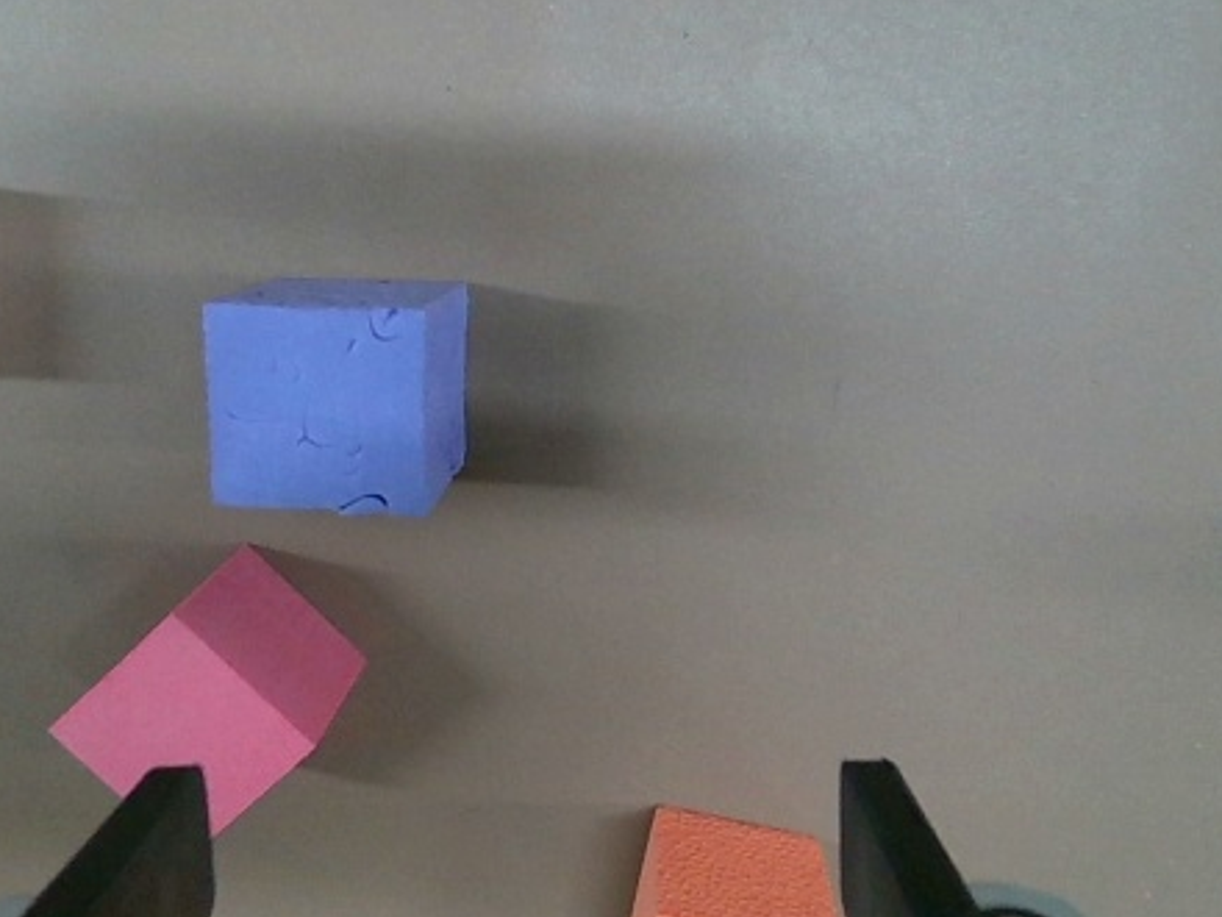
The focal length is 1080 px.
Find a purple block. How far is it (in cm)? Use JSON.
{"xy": [334, 398], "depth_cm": 29.7}
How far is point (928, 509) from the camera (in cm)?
35.4
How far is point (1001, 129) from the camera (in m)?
0.326
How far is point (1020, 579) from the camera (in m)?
0.357
